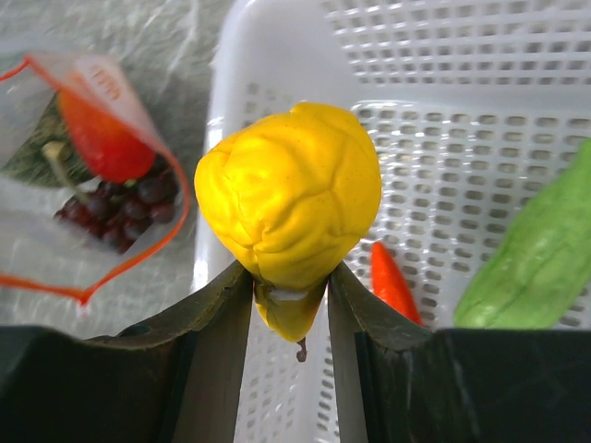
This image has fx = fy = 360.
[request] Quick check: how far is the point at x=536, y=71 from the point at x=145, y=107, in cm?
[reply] 33.5 cm
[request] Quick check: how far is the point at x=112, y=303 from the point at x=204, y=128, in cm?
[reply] 23.2 cm
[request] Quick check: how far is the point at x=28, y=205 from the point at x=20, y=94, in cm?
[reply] 25.3 cm
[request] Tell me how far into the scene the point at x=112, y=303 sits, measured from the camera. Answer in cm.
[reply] 41.0 cm
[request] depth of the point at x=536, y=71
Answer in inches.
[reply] 7.5 in
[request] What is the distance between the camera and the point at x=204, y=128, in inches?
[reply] 13.1 in
